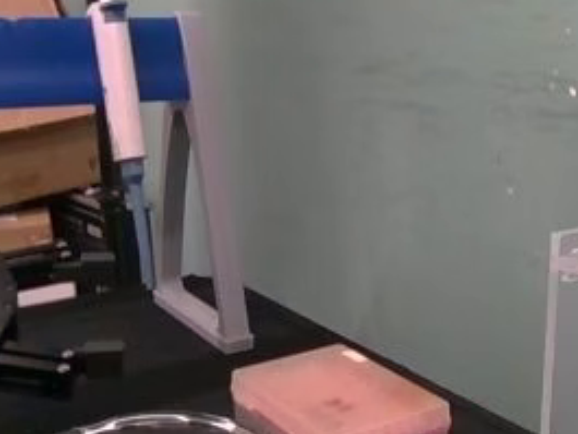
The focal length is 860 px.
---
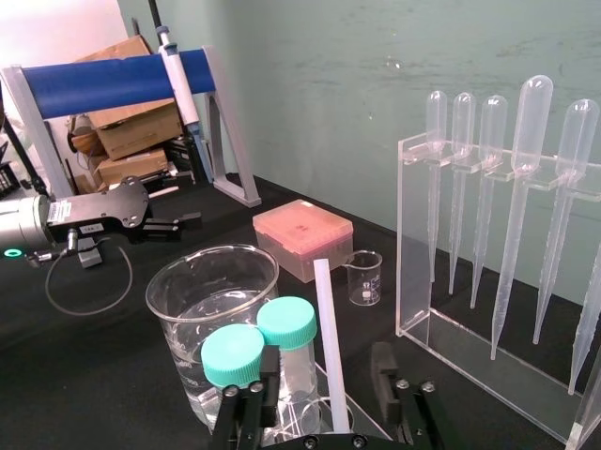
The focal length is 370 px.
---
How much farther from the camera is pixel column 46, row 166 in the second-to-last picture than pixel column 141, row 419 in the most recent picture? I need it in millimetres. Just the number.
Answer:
1644
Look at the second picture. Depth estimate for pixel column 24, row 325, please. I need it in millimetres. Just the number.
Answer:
438
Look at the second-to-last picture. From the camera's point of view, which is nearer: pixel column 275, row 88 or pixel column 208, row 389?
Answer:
pixel column 208, row 389
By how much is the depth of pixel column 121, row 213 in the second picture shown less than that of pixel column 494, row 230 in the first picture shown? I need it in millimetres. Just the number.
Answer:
558
